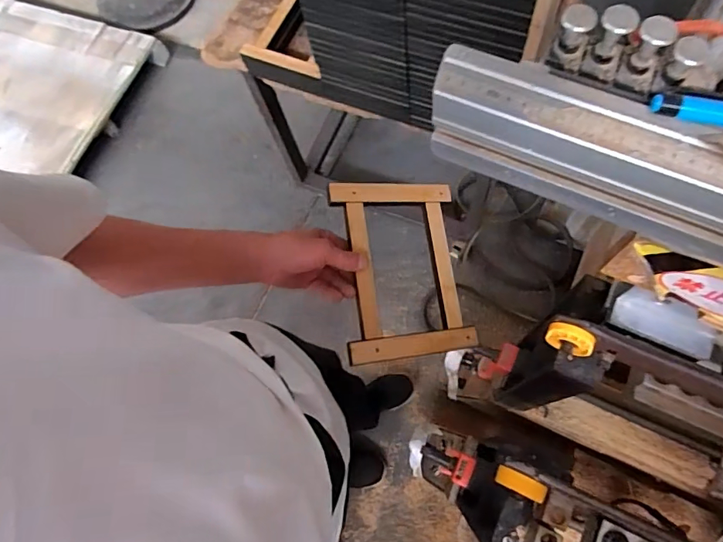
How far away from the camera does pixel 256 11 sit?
3.838ft

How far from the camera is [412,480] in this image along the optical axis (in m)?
1.385

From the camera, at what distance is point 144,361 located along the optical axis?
263mm

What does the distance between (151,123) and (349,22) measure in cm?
163.1

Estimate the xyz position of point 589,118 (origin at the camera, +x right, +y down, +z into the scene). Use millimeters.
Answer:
(136, -91, 269)

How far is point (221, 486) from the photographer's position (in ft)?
0.860

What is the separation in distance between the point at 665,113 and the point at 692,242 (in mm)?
101

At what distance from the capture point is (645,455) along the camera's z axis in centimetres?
85.2

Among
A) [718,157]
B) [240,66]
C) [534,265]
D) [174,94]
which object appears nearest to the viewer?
[718,157]

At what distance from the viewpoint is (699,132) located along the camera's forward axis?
251 millimetres

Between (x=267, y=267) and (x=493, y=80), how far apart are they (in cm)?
35.2

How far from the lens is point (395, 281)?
1.600 meters

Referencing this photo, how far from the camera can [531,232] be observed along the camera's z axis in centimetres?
162.5

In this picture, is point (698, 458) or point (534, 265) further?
point (534, 265)

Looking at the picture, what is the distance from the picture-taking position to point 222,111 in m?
2.033

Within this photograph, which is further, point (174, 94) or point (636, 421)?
point (174, 94)

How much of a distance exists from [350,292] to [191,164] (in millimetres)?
1742

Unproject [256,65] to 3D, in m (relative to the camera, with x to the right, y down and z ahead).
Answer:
(-0.224, -0.444, 1.034)

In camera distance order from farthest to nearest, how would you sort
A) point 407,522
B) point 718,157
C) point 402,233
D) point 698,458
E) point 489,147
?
point 402,233 > point 407,522 > point 698,458 > point 489,147 > point 718,157

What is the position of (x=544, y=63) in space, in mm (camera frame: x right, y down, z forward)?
(112, -126, 278)

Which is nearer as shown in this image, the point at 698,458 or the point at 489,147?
the point at 489,147

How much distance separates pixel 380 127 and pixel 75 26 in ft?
5.552

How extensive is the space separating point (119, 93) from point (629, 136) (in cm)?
238.2
